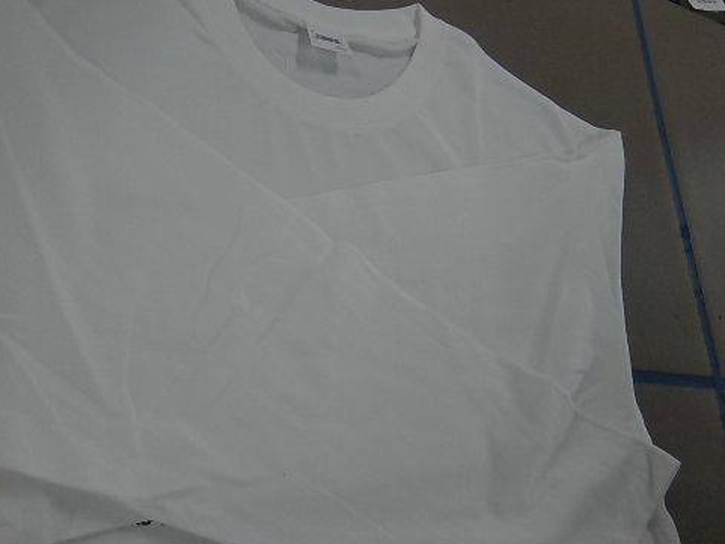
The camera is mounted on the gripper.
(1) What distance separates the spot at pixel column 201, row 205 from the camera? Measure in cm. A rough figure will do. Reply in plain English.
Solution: 39 cm or so.
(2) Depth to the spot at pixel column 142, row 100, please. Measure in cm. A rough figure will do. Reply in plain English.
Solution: Depth: 39 cm.
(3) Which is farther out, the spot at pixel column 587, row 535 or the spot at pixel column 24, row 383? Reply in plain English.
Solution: That would be the spot at pixel column 587, row 535.
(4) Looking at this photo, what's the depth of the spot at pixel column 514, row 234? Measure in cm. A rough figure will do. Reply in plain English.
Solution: Roughly 51 cm.
